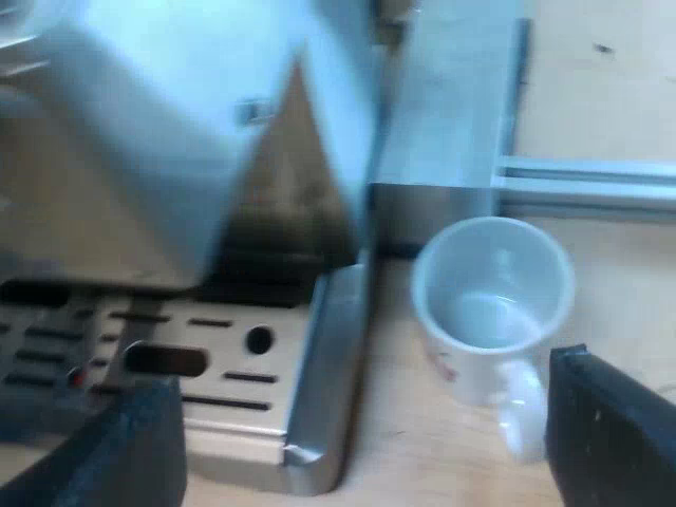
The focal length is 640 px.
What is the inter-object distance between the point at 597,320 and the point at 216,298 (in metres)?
0.242

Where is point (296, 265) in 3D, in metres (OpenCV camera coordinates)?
(-0.032, 0.000, 0.404)

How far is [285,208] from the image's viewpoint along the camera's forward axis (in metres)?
0.362

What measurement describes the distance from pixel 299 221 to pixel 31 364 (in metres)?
0.194

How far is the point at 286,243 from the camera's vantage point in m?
0.395

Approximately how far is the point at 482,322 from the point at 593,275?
0.084 m

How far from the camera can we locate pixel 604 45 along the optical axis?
1.734 feet

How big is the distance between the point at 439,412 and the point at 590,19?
36.2cm

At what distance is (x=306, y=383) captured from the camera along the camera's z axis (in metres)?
0.366

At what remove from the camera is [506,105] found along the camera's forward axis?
1.395 ft

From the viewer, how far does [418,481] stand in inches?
15.14

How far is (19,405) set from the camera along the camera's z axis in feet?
1.302

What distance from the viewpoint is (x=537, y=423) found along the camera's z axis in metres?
0.321

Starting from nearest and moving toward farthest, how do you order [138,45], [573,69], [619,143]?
[138,45], [619,143], [573,69]

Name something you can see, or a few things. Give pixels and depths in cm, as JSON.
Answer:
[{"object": "glossy white mug", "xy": [475, 363], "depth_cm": 32.9}]

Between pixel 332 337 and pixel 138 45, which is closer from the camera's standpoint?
pixel 138 45

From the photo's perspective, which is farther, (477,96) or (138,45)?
(477,96)

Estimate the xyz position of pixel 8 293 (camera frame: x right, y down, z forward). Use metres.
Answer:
(-0.227, 0.018, 0.436)
